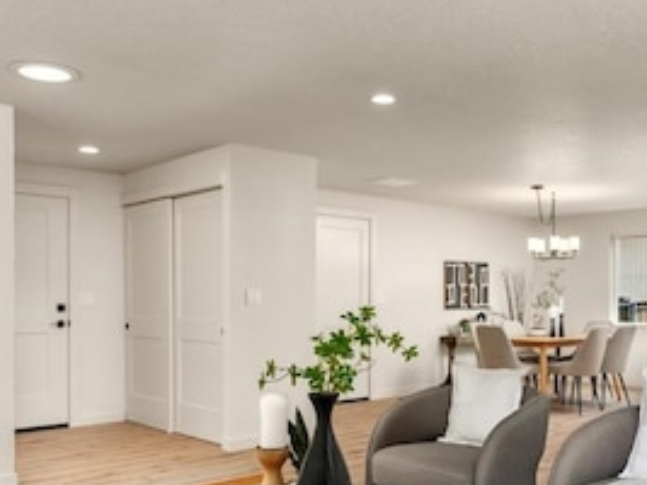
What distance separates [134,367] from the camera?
6.92 m

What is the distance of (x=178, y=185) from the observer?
6280 mm

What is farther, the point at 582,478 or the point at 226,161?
the point at 226,161

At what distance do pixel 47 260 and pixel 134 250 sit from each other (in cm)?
70

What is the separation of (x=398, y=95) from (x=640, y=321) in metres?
6.14

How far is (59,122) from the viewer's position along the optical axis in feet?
16.8

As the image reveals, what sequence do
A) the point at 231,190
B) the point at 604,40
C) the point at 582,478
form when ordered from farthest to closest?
the point at 231,190
the point at 604,40
the point at 582,478

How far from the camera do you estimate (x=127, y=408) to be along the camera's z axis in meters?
7.01

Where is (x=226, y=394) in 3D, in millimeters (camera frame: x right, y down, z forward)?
(-691, 1128, 5632)

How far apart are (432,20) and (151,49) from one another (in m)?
1.31

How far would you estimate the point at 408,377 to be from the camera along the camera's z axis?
28.1 ft

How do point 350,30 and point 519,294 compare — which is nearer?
point 350,30

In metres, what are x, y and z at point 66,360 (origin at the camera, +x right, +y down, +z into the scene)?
(-2.15, 1.02, 6.72)

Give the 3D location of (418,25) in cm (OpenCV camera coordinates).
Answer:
(40, -88, 316)

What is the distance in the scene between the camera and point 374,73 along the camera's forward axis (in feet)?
12.6

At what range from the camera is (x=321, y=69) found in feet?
12.4

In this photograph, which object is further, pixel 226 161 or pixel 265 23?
pixel 226 161

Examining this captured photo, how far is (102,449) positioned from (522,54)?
413cm

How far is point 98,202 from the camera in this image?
22.9ft

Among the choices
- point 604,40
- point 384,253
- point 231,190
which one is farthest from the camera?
point 384,253

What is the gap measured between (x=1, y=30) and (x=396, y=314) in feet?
18.7

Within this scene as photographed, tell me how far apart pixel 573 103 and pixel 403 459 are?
2.24 metres

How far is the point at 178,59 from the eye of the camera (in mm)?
3758
